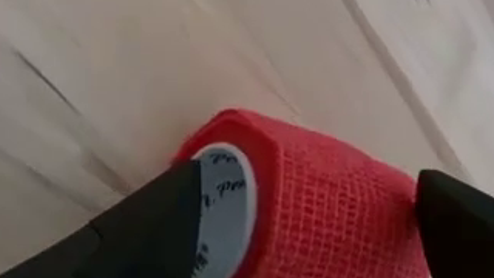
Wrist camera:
Which way should you move, and how far in each direction, so you point directly at the red bandage roll seen at column 311, row 277? Use millimetres. Answer: 2 millimetres left and 7 millimetres down
